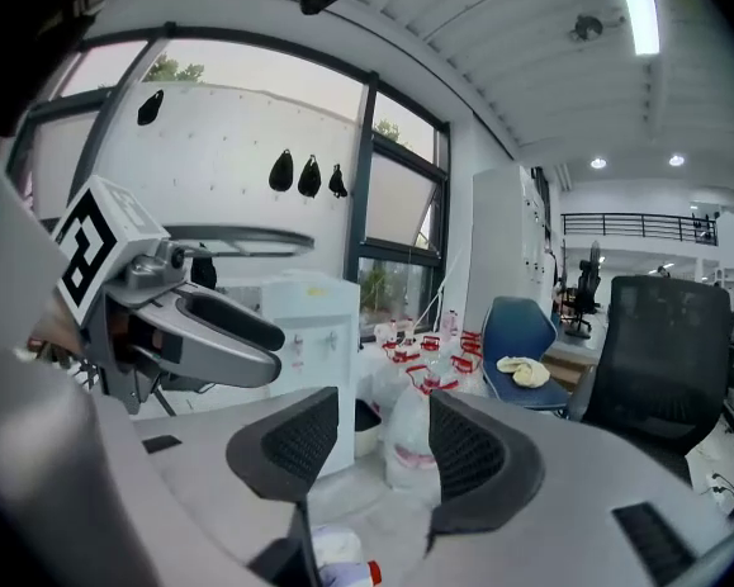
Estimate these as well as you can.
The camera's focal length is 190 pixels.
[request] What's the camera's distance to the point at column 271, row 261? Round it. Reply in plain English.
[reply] It's about 3 ft away.
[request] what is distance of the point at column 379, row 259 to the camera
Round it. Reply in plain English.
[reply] Maybe 4 ft.
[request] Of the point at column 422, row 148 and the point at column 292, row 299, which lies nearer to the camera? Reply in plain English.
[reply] The point at column 292, row 299 is closest.
